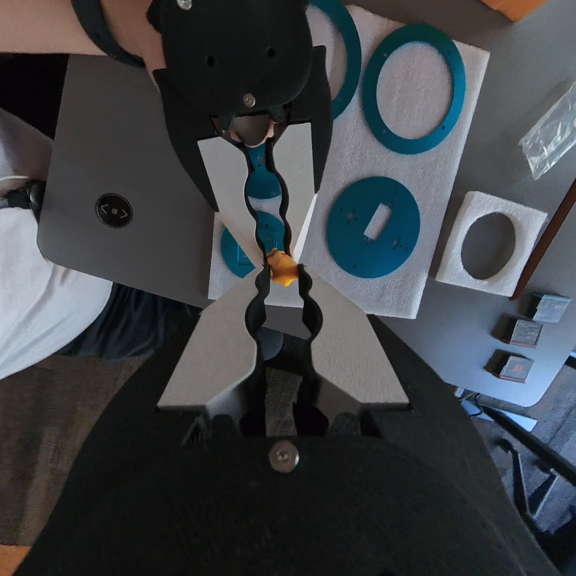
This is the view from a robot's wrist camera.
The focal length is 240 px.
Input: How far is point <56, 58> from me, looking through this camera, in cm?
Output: 33.4
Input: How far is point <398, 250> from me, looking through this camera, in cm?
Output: 30.7
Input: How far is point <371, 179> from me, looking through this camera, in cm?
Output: 28.0
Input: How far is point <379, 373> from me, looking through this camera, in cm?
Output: 7.2
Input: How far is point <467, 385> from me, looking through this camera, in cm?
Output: 38.7
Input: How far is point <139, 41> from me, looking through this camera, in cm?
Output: 15.8
